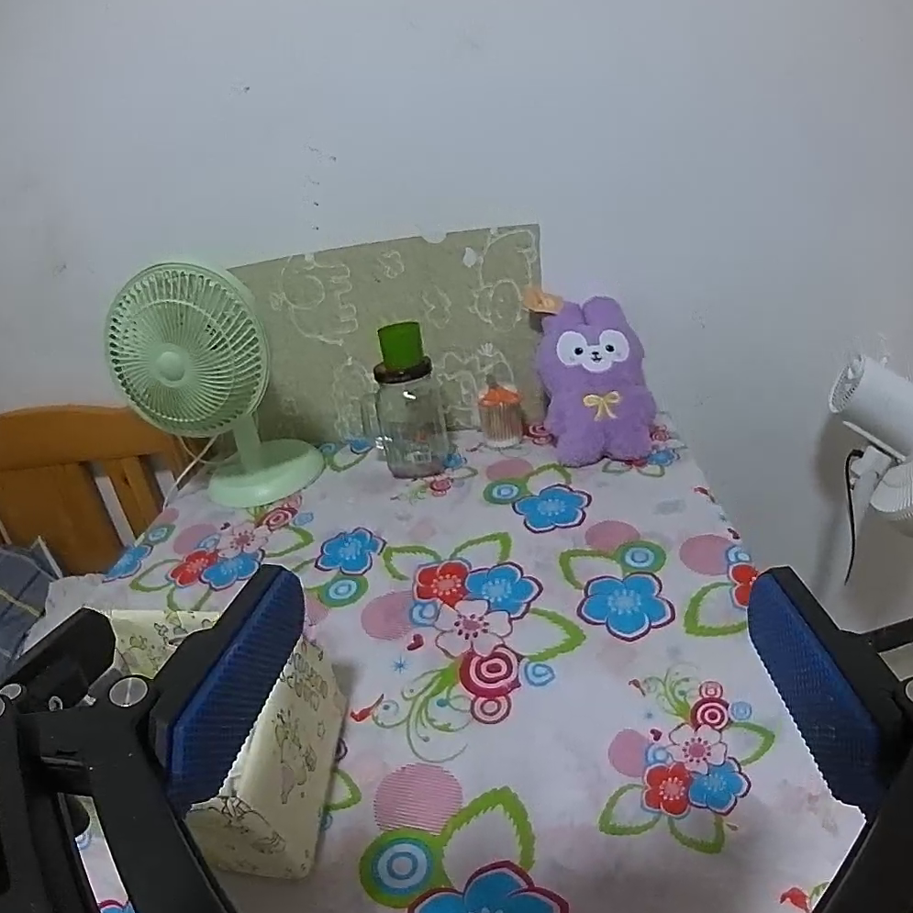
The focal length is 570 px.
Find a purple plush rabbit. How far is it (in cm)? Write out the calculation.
Location: (596, 380)
Edges: (543, 389), (644, 374)
Span in the image = √((644 − 543)² + (389 − 374)²) = 102 px
Actual span ≈ 12.9 cm
Distance from the camera = focal length × actual span / span in the image = 570 × 12.9 / 102 = 72.1 cm
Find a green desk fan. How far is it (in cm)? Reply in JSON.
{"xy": [200, 372], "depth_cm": 55.5}
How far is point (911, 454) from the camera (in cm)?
66.0
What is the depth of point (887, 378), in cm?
65.0
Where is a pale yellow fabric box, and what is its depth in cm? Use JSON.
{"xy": [279, 759], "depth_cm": 24.2}
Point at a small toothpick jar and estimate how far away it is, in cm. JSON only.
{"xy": [499, 420], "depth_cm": 74.6}
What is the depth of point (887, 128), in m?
0.664
